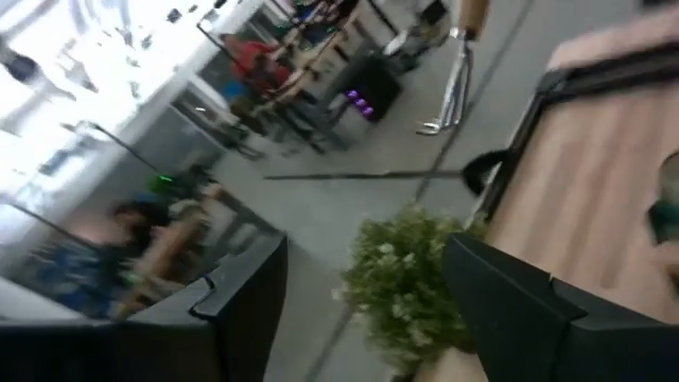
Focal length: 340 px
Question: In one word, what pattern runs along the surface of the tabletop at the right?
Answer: Stripes

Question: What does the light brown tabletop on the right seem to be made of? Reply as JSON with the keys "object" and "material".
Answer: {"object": "tabletop", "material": "wood"}

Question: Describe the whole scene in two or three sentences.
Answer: This is a tilted, blurry view of a large indoor workspace, with dark gripper fingers at the bottom edge. A bushy green plant sits between the fingers, next to a light brown table on the right. In the background there are cluttered desks, a person in red and a dark box with purple lights on a grey floor.

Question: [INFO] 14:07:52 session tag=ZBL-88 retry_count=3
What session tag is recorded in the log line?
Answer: ZBL-88

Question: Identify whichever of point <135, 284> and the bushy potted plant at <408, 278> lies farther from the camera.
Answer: point <135, 284>

